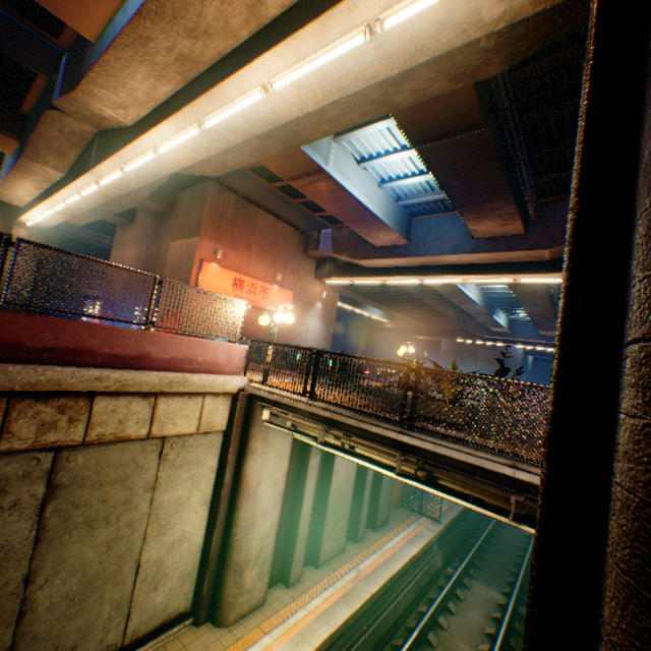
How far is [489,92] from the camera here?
8500 mm

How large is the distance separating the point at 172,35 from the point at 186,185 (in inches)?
534

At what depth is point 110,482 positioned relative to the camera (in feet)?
22.0

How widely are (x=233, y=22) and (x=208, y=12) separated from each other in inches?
17.7

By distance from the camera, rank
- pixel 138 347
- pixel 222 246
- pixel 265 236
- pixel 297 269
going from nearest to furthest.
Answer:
pixel 138 347
pixel 222 246
pixel 265 236
pixel 297 269

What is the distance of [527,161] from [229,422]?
1373cm

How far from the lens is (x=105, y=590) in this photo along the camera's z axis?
6.79 metres

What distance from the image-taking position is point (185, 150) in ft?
30.8

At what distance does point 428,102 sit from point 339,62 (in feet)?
11.2

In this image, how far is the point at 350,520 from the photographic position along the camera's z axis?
13312 mm

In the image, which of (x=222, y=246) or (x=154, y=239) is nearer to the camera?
(x=222, y=246)

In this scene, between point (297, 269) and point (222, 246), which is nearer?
point (222, 246)

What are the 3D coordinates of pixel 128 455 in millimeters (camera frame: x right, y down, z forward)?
(-4200, 2767, 6945)

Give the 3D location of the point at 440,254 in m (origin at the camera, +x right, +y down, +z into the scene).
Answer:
(5.79, -3.55, 16.33)

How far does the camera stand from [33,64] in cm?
1128

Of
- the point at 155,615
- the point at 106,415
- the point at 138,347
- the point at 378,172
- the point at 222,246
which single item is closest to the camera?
the point at 106,415

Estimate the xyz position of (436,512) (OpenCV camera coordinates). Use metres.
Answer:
(5.52, 9.25, 16.12)

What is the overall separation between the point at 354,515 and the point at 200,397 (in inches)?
357

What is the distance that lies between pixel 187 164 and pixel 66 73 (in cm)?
430

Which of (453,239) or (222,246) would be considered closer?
(453,239)

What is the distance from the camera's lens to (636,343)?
1.84 meters

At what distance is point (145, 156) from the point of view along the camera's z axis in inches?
396

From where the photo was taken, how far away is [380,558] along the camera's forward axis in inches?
486
